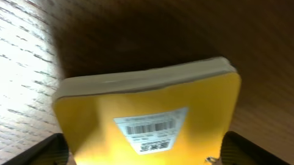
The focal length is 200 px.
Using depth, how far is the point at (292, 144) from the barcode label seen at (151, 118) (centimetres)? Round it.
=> Around 14 cm.
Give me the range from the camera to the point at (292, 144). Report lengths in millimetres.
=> Around 155 mm.
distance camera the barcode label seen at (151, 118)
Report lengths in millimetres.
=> Around 83 mm.
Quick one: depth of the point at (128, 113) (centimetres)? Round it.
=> Around 8 cm.
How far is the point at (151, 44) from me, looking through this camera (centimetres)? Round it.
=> Around 8 cm.
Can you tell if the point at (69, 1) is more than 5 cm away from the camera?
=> Yes.
